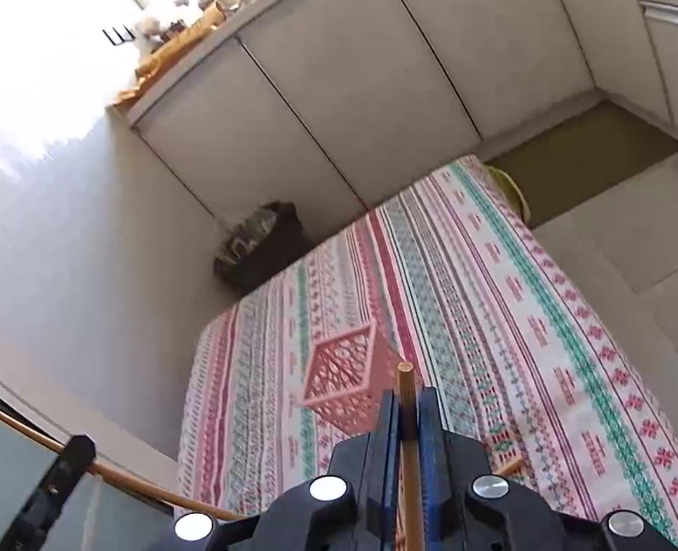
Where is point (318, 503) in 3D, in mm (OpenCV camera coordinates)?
(-5, 40, 69)

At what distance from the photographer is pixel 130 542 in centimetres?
45.8

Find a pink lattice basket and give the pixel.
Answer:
(347, 383)

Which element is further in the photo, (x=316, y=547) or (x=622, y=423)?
(x=622, y=423)

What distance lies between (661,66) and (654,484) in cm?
86.4

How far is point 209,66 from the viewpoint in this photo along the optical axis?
1.037 meters

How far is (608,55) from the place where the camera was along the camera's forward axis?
847 mm

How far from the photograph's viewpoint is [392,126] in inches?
45.36

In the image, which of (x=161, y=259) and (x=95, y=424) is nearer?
(x=95, y=424)

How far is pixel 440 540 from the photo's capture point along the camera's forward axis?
0.195 feet

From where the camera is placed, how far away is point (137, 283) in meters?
0.902

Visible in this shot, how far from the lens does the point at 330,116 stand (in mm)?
1132

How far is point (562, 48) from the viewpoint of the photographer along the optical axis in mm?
982

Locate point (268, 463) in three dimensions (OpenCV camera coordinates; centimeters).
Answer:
(-9.3, 22.8, 49.6)

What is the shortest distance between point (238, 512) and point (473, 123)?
1116 mm

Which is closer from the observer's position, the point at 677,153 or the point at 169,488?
the point at 169,488

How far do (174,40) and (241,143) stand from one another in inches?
19.79

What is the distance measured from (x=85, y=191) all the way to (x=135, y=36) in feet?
2.845
